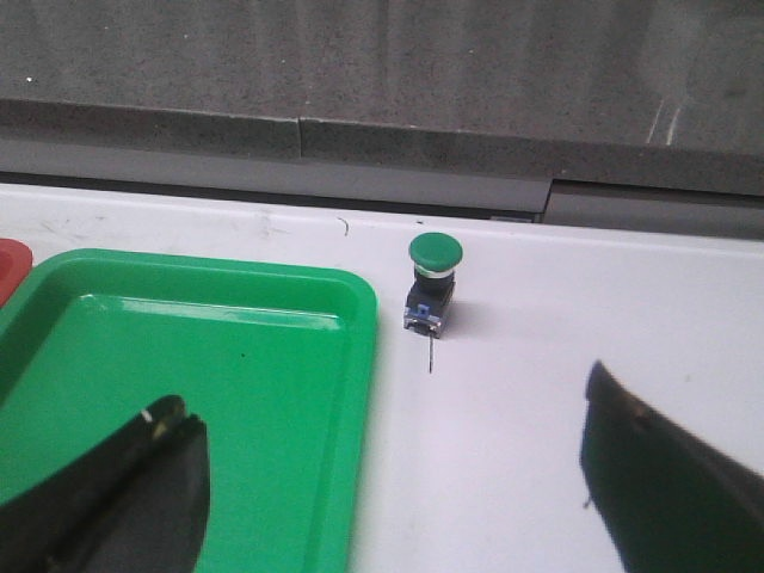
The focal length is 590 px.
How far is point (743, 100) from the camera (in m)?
0.559
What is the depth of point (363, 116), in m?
0.508
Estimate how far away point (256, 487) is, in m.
0.351
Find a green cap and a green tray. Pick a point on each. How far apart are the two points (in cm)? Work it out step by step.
Green cap: pixel (436, 251), depth ≈ 40.8 cm
Green tray: pixel (264, 346), depth ≈ 43.3 cm
Offset in the image plane ≈ 14.2 cm
Depth offset = 43.3 - 40.8 = 2.5 cm
Distance = √(offset in the image plane² + depth offset²) = √(14.2² + 2.5²) = 14.4 cm
